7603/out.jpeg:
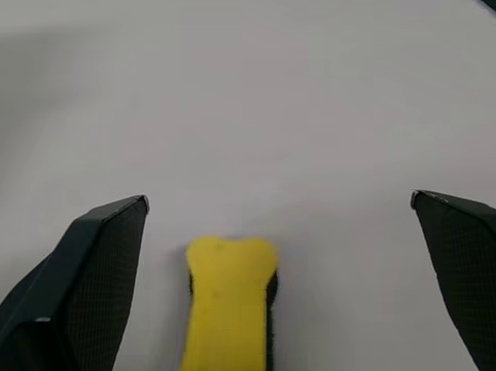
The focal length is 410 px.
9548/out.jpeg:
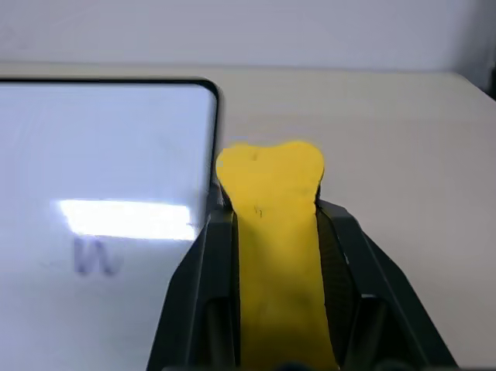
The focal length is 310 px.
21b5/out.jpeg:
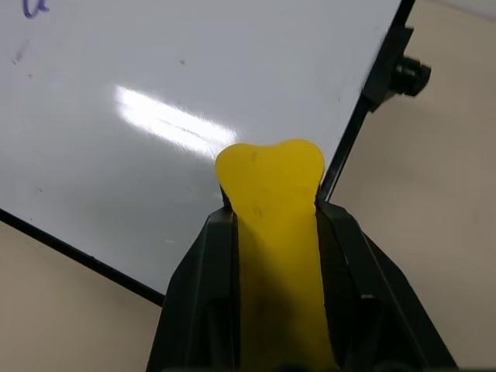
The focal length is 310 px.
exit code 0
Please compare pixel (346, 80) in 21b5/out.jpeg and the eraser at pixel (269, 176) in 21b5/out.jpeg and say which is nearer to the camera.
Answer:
the eraser at pixel (269, 176) in 21b5/out.jpeg
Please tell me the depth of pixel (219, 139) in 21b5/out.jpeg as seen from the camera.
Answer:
about 4.8 inches
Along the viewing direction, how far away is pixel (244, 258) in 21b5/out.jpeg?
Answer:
about 3.5 inches
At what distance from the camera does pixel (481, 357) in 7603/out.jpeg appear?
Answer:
about 3.1 inches
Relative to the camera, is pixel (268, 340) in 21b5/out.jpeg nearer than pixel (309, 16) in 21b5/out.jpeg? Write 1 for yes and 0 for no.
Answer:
1
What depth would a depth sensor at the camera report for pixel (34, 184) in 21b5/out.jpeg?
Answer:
about 4.9 inches
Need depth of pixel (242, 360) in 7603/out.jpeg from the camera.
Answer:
about 4.6 inches
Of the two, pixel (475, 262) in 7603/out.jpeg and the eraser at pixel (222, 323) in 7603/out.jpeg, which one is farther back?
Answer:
the eraser at pixel (222, 323) in 7603/out.jpeg
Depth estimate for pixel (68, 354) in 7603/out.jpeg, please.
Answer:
about 2.4 inches
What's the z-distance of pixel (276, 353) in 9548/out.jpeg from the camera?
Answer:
about 3.1 inches
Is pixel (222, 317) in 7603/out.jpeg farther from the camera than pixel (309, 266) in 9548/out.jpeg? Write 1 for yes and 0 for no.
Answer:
1
